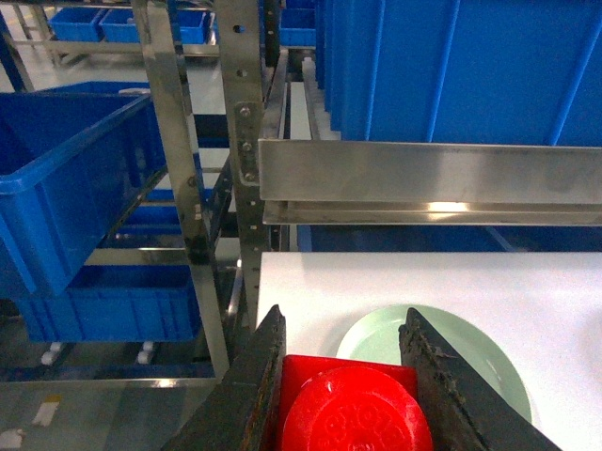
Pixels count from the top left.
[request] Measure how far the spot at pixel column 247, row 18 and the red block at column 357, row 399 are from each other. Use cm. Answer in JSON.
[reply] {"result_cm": 42.3}
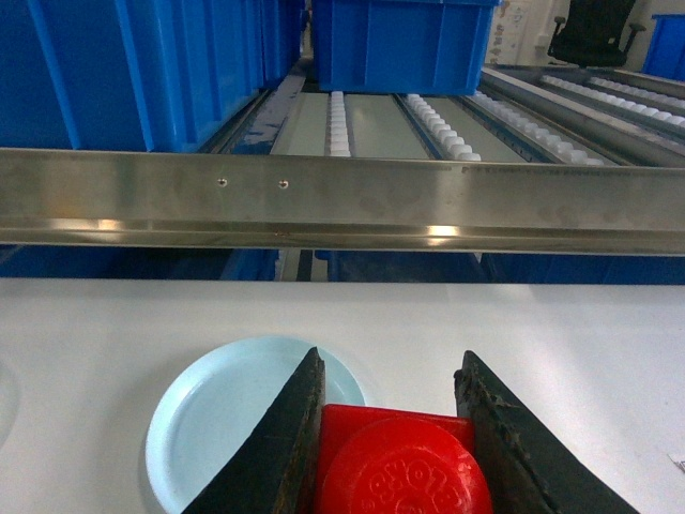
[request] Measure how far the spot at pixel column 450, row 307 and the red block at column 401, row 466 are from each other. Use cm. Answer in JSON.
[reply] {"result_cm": 45.0}
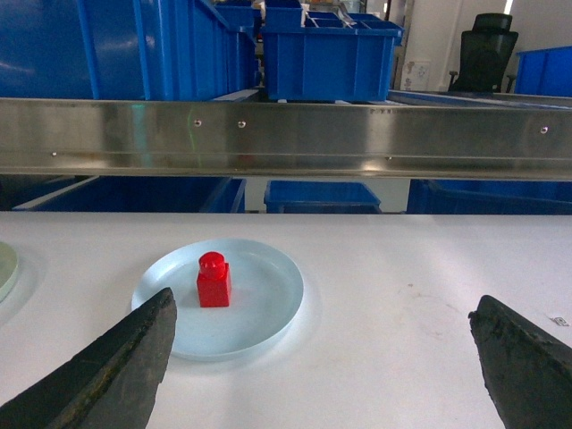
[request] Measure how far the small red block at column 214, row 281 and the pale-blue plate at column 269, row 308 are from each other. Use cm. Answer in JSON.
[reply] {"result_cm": 6.8}
